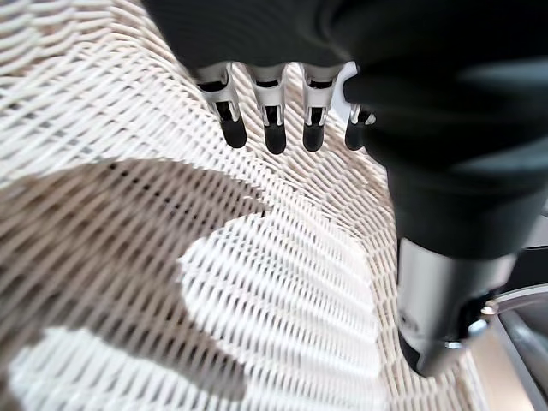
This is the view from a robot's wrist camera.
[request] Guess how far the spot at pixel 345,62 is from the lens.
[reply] Maybe 3 in.
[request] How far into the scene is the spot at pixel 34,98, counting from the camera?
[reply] About 5 in.
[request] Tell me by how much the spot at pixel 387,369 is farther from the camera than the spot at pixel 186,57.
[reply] By about 5 in.
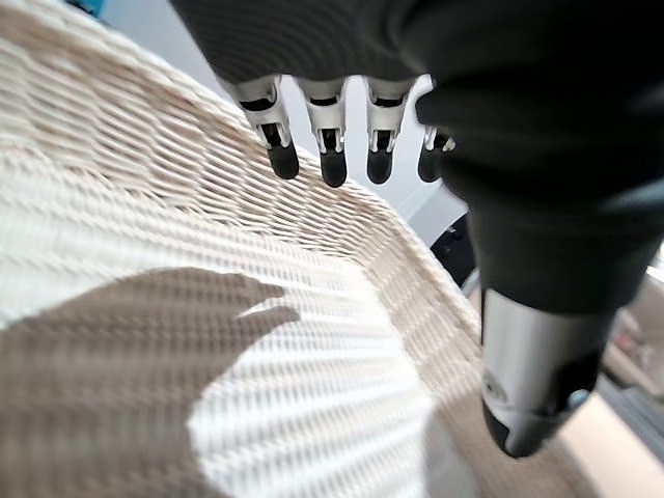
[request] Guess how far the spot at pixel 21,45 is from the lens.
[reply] Maybe 5 in.
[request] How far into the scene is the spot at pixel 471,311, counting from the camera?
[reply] About 11 in.
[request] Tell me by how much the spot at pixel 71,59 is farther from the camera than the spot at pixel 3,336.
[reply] By about 2 in.
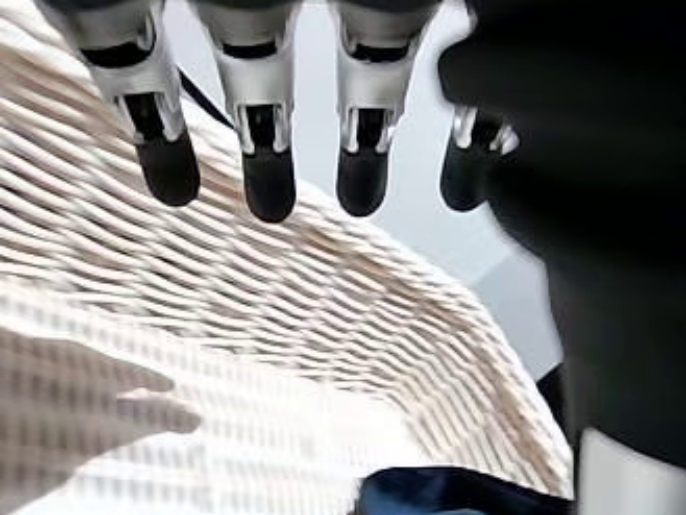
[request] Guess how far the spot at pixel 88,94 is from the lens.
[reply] Maybe 7 in.
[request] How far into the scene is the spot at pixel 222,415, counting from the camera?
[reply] About 9 in.
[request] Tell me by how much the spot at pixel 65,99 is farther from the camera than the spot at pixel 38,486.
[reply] By about 1 in.
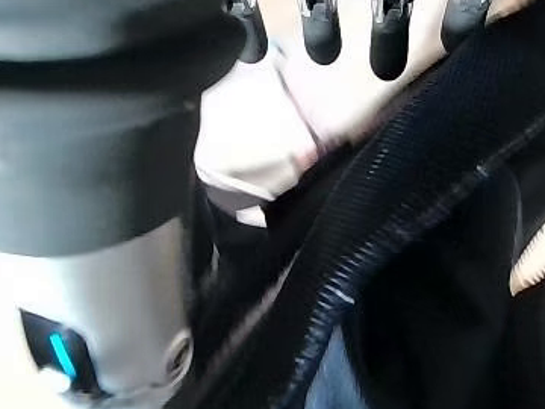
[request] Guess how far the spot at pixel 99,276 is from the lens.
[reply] Maybe 3 in.
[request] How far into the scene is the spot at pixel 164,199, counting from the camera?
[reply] About 3 in.
